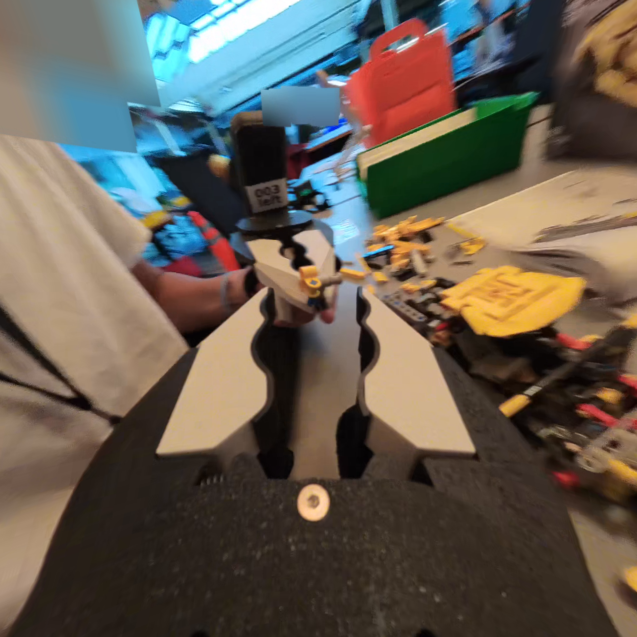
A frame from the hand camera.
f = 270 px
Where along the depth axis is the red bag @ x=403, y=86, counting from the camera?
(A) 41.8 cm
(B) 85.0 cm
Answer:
(B) 85.0 cm
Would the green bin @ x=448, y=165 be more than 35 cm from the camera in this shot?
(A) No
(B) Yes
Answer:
(B) Yes
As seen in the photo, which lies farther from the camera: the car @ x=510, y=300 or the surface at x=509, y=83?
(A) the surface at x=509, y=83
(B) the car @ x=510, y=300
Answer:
(A) the surface at x=509, y=83
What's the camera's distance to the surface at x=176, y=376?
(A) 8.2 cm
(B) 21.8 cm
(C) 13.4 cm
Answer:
(A) 8.2 cm
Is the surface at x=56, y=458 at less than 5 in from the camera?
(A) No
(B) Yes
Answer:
(A) No
